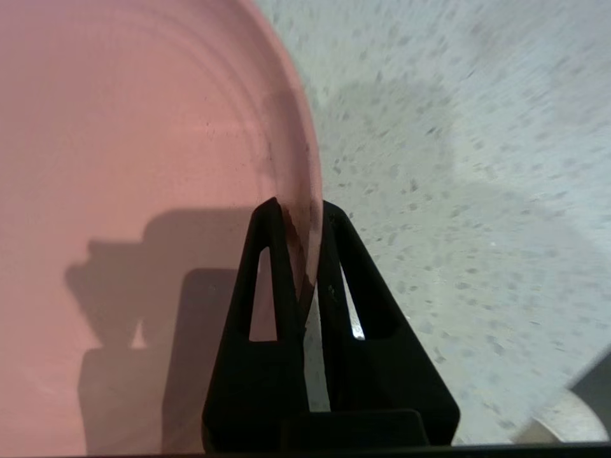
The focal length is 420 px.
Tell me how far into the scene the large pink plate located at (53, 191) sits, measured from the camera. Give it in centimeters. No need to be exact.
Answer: 16 cm
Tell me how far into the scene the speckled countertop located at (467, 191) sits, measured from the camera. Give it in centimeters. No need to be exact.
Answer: 17 cm
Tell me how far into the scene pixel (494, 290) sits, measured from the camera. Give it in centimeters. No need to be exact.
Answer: 16 cm
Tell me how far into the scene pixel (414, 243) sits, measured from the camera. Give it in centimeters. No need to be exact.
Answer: 16 cm
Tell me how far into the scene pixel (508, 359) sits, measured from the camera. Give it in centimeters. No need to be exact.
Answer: 15 cm
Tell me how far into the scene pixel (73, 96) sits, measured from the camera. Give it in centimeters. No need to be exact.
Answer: 16 cm
